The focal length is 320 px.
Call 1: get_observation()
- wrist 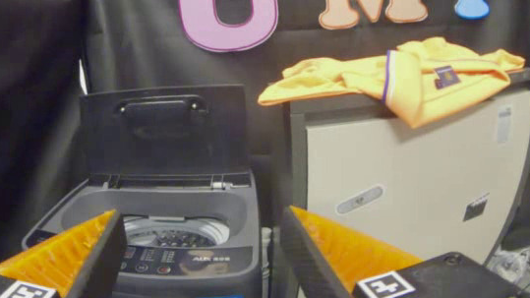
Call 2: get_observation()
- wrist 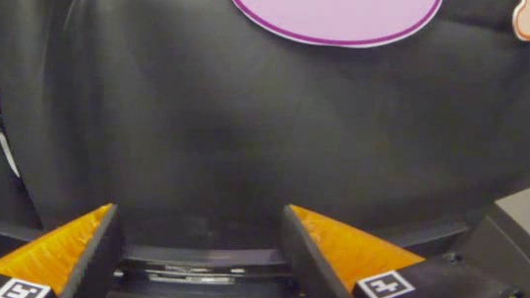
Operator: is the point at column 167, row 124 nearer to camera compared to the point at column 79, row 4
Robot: No
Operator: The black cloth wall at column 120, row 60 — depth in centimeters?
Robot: 31.6
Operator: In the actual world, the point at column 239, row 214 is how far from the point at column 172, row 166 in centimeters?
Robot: 12.2
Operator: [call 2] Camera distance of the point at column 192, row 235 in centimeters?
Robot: 44.3
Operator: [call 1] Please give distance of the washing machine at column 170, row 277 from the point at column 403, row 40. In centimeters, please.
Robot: 82.5
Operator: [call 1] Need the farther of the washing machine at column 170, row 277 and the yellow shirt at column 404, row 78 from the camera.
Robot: washing machine
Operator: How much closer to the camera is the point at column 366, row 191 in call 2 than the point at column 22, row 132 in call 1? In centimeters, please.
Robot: 7.3
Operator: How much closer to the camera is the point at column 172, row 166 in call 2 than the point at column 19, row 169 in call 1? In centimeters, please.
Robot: 13.0
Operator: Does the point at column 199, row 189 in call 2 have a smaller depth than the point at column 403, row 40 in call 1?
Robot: Yes
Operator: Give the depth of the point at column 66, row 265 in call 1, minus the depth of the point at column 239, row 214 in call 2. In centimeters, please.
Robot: -34.4
